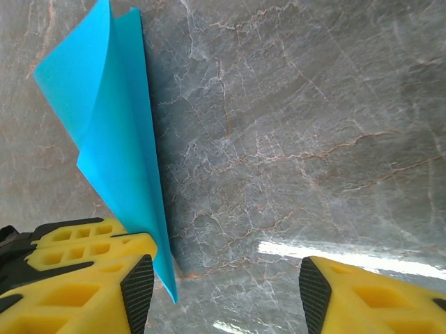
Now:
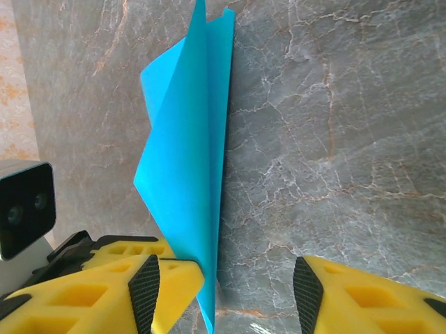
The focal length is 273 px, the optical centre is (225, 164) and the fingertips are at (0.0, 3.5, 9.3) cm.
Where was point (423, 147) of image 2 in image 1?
[284, 121]
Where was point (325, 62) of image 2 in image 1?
[217, 61]
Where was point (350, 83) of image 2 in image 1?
[235, 76]
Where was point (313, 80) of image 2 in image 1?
[211, 75]
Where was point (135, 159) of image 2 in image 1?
[76, 157]
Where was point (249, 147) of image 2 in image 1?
[170, 133]
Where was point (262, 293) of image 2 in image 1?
[194, 257]
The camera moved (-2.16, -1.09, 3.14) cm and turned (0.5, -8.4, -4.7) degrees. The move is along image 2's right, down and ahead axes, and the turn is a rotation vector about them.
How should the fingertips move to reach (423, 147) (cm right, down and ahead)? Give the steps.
Match in image 1: (284, 121)
Lens distortion: small
With the camera's turn undone = (284, 121) rotated by (-0.5, 8.4, 4.7) degrees = (331, 128)
Parallax in x = 331 - 423 = -92 px
Pixels from centre = 331 - 225 = 106 px
Depth = (focal length * move right - pixels from centre * move ahead) / parallax = (273 * (-2.16) - 106 * 3.14) / (-92) = (-589.68 - 332.84) / (-92) = -922.52 / (-92) = 10.0 cm
Right of the camera = (x - centre x) * depth / focal length = (423 - 225) * 10.0 / 273 = 7.3 cm
Down from the camera = (y - centre y) * depth / focal length = (147 - 164) * 10.0 / 273 = -0.6 cm
From the fingertips = (right, down, depth) - fingertips = (7.3, -0.6, 10.0) - (0.0, 3.5, 9.3) = (7.3, -4.1, 0.7) cm
Would the fingertips close on that exact spot? no
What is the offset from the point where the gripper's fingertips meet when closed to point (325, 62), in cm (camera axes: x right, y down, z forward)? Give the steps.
Match in image 1: (217, 61)
Lens distortion: small
With the camera's turn undone = (217, 61) rotated by (-0.5, 8.4, 4.7) degrees = (266, 64)
Parallax in x = 266 - 325 = -59 px
Pixels from centre = 266 - 225 = 41 px
Depth = (focal length * move right - pixels from centre * move ahead) / parallax = (273 * (-2.16) - 41 * 3.14) / (-59) = (-589.68 - 128.74) / (-59) = -718.42 / (-59) = 12.2 cm
Right of the camera = (x - centre x) * depth / focal length = (325 - 225) * 12.2 / 273 = 4.5 cm
Down from the camera = (y - centre y) * depth / focal length = (62 - 164) * 12.2 / 273 = -4.6 cm
From the fingertips = (right, down, depth) - fingertips = (4.5, -4.6, 12.2) - (0.0, 3.5, 9.3) = (4.5, -8.1, 2.9) cm
Would the fingertips close on that exact spot? no
